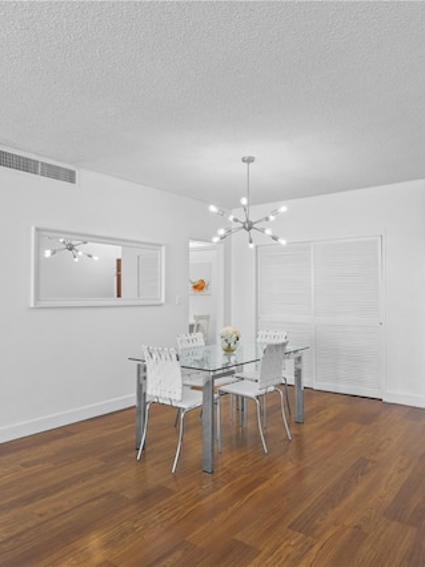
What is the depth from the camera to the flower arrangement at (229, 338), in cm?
402.7
